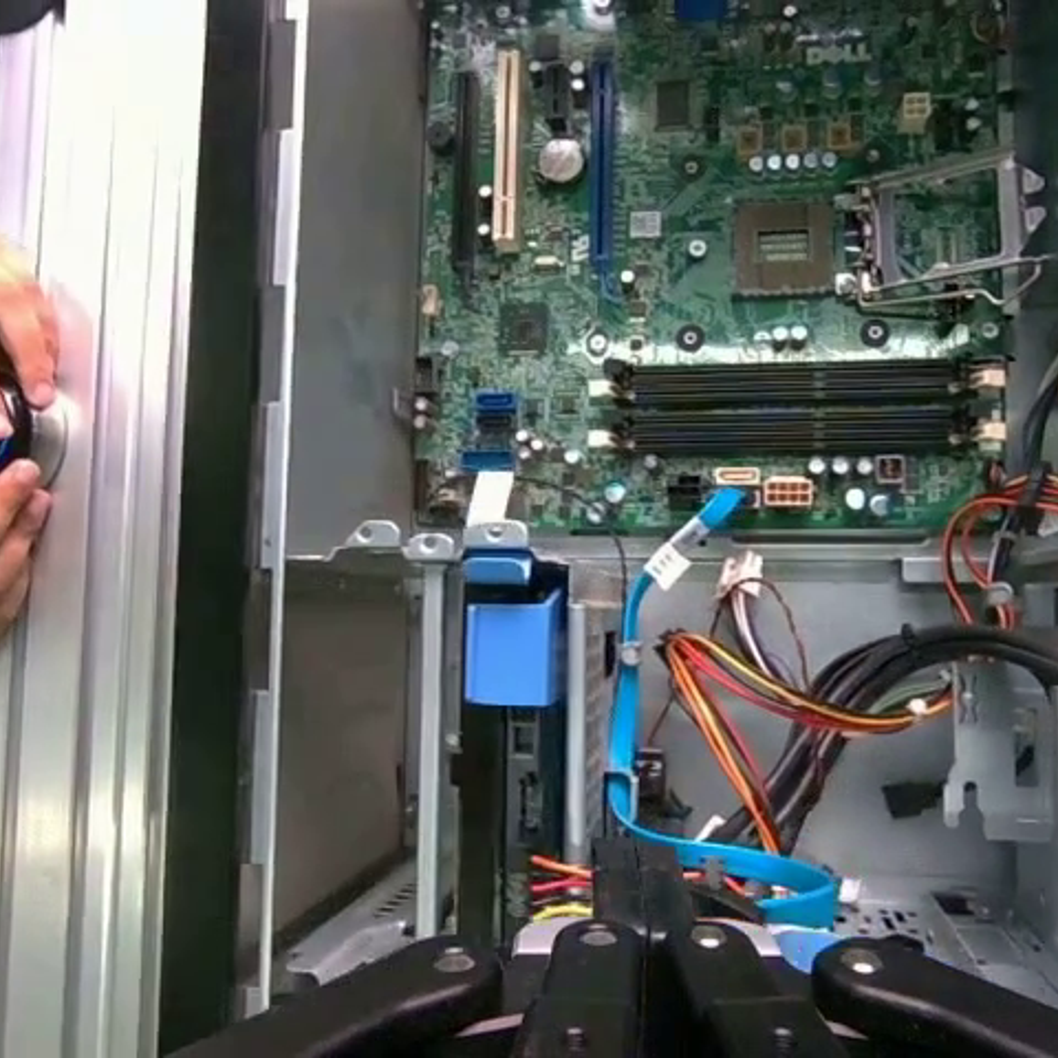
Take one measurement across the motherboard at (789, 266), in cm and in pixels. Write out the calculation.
True span: about 24.1 cm
Endpoints: (422, 266), (1006, 266)
Span in the image = 1006 - 422 = 584 px
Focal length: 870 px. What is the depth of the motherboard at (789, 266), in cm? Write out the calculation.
Depth = focal length * true span / span in the image = 870 * 24.1 / 584 = 35.9 cm
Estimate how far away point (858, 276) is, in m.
0.354
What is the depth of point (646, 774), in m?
0.341
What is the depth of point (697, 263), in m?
0.370
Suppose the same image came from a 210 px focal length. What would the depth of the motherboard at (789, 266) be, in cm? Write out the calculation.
Depth = focal length * true span / span in the image = 210 * 24.1 / 584 = 8.7 cm
